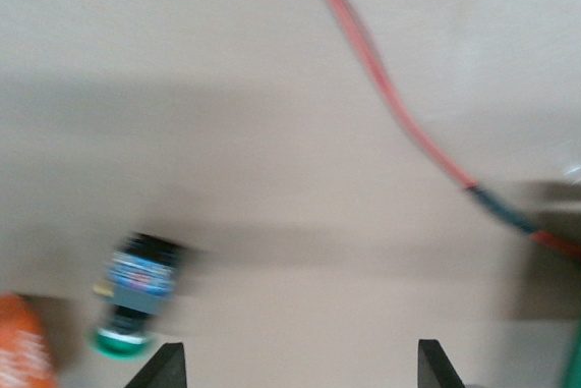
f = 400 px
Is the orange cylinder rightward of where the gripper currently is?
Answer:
nope
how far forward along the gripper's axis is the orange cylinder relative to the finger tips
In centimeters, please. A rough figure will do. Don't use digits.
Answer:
ten centimetres
